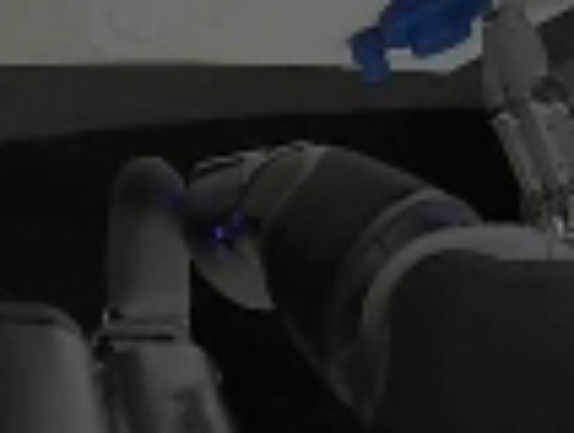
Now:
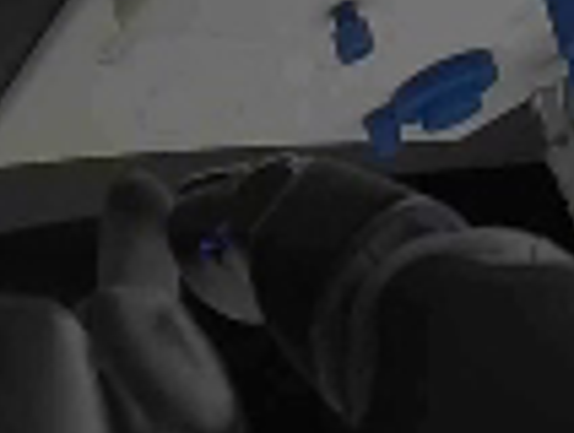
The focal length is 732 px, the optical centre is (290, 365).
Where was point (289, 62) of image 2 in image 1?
out of view
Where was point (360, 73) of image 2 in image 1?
out of view
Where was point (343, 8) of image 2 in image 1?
out of view
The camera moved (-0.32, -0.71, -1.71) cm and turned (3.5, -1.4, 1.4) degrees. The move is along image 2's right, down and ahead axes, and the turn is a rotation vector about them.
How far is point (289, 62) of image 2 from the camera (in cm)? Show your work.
Same point in image 1: out of view, so can't triangulate
Estimated depth ~ 28.9 cm
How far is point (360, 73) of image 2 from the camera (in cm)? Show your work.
Same point in image 1: out of view, so can't triangulate
Estimated depth ~ 33.1 cm
